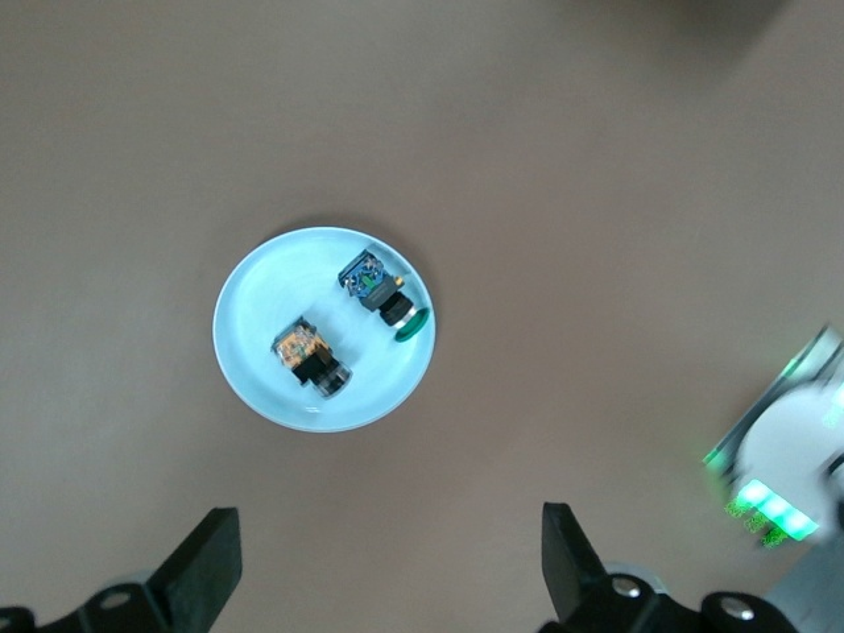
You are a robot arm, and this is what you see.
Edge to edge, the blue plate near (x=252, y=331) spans 18.7 centimeters.
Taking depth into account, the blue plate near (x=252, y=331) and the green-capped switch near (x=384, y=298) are 12.0 centimeters apart.
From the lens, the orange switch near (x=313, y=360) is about 42.7 centimeters away.
